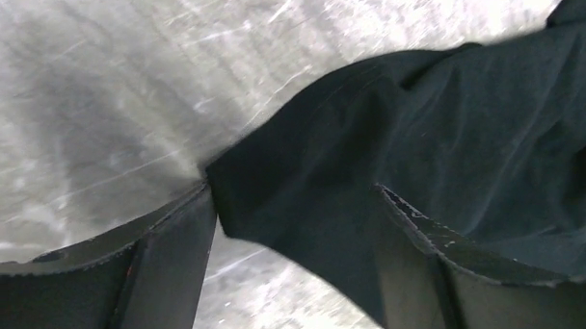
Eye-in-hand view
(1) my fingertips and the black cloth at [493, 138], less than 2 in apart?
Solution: No
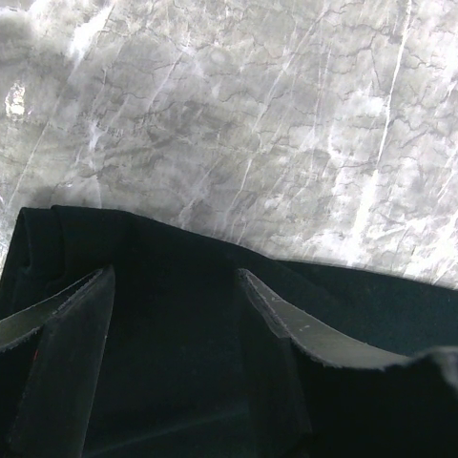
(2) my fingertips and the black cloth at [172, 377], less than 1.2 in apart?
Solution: No
